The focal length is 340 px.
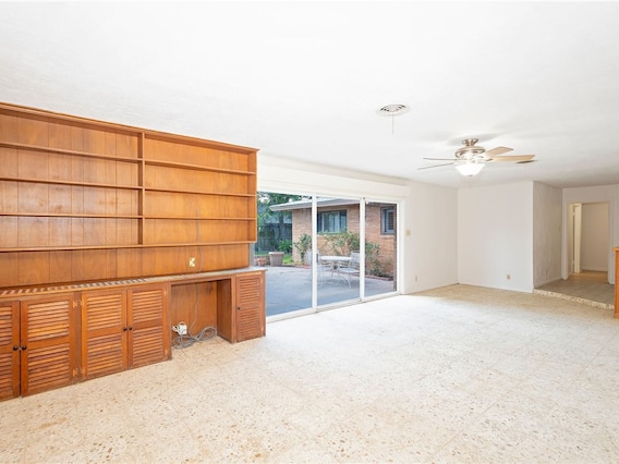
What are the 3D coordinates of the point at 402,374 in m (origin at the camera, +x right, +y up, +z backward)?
(0.86, -1.33, -3.16)

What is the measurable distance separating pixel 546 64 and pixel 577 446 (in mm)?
2395

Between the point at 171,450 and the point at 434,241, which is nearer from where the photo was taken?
the point at 171,450

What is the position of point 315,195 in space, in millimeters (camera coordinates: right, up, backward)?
(88, 570, -5241)

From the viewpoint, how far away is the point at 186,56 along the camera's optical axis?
2.00 metres

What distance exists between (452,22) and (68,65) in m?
2.28

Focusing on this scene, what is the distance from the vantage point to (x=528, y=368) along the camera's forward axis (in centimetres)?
331

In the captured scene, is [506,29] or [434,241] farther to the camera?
[434,241]

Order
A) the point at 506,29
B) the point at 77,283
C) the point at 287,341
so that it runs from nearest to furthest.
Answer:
the point at 506,29 < the point at 77,283 < the point at 287,341

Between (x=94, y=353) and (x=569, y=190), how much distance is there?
1033 cm

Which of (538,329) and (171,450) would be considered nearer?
(171,450)

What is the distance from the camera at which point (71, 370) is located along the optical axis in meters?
2.83

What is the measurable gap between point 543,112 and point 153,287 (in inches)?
155

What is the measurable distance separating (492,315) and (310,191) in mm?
3390

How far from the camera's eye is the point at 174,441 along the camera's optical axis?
2126 mm

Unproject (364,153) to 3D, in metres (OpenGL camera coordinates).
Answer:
(0.73, 1.06, -4.53)

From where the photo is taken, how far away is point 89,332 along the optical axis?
9.60 feet

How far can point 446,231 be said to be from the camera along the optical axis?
786 centimetres

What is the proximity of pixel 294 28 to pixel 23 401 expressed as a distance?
131 inches

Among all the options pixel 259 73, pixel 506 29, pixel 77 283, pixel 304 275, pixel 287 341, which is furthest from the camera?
pixel 304 275

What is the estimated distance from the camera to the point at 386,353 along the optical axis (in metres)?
3.68

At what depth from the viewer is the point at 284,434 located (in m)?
2.22

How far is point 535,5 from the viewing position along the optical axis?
1.60 m
